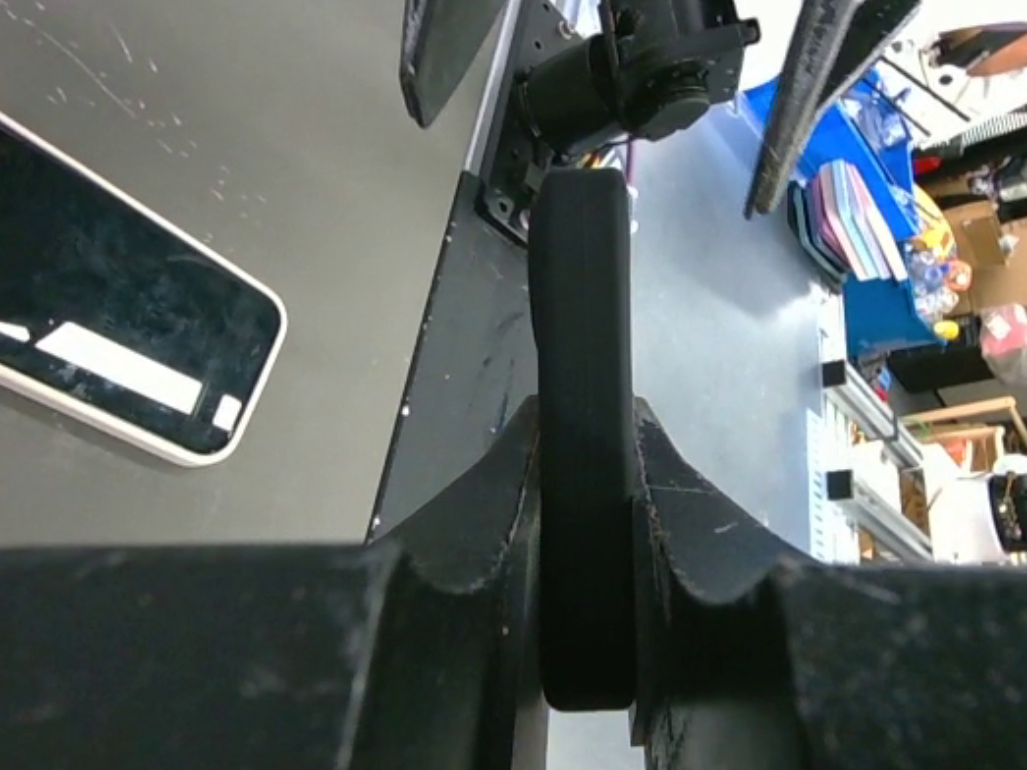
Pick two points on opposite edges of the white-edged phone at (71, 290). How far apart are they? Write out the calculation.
Physical size ≈ 7.6 cm
Edges: (9, 387), (131, 199)
Size in pixels = √((131 - 9)² + (387 - 199)²) = 224 px
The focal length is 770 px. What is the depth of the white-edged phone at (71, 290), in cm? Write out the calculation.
Distance = focal length × physical size / size in pixels = 770 × 7.6 / 224 = 26.1 cm
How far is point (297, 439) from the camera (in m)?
0.32
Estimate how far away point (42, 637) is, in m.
0.03
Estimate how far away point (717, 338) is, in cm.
65.5
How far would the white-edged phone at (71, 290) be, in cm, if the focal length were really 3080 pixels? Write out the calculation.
Distance = focal length × physical size / size in pixels = 3080 × 7.6 / 224 = 104.5 cm
